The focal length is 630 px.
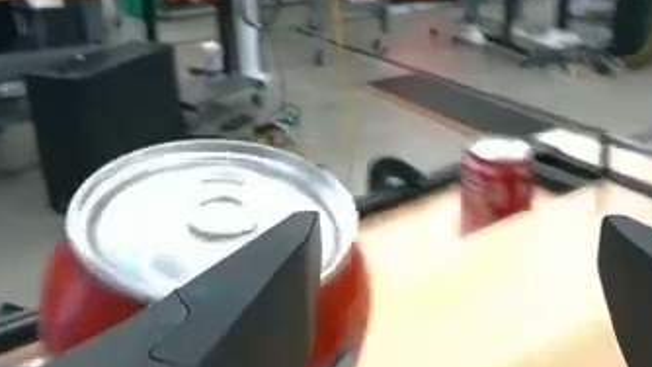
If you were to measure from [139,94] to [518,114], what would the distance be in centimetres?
210.1

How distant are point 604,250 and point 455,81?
4.270 meters

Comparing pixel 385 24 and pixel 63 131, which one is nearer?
pixel 63 131

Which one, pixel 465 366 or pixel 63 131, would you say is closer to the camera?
pixel 465 366

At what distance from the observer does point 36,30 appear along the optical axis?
275.4cm

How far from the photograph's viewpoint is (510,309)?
30.4cm

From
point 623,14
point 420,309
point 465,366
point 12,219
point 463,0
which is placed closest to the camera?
point 465,366

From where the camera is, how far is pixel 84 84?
2379 mm

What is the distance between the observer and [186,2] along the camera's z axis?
4694mm

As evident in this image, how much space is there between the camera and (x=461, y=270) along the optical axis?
0.338m

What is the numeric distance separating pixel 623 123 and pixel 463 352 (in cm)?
358.6

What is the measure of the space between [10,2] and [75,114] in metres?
0.663

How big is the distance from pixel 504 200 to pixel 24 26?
2.687m

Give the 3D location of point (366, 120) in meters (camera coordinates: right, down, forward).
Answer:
(0.238, -0.366, 3.602)

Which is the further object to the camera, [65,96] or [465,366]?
[65,96]

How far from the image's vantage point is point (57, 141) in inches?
98.83

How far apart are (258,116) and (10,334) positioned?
3.057 meters

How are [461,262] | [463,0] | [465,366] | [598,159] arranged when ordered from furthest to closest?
1. [463,0]
2. [598,159]
3. [461,262]
4. [465,366]

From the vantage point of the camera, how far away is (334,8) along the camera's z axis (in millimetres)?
4904

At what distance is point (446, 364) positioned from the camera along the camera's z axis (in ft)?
0.897

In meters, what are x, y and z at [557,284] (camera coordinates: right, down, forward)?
(0.120, 0.052, 0.319)

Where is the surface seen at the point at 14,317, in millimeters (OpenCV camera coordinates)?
(-248, 106, 553)

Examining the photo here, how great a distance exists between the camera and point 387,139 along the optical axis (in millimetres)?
3331
